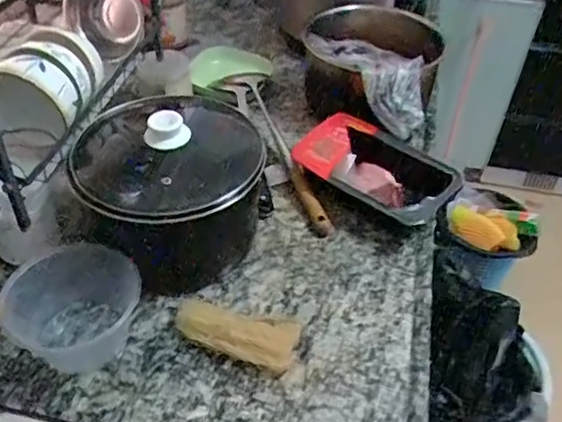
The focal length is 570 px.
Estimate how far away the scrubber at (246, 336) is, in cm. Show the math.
Edges: (174, 317), (296, 347)
Actual size: about 14.1 cm
Apparent size = sqrt((296 - 174)^2 + (347 - 317)^2) = 126 px
Depth = focal length * actual size / apparent size = 570 * 14.1 / 126 = 63.8 cm
